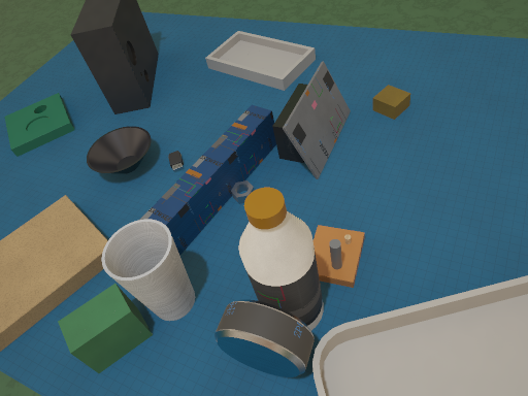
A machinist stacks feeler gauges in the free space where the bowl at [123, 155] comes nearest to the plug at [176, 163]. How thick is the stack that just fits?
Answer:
0.030 m
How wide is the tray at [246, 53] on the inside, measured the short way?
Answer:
0.079 m
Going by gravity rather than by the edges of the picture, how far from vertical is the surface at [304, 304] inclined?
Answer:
0°
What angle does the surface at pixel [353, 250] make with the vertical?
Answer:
89°
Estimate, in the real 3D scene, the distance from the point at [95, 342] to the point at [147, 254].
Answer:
0.097 m
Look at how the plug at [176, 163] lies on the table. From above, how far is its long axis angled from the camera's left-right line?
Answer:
73°
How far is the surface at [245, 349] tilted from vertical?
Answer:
0°
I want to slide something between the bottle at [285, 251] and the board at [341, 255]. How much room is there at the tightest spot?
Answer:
0.006 m
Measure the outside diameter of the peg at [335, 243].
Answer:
0.011 m
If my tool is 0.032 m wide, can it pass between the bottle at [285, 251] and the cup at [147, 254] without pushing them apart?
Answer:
Yes
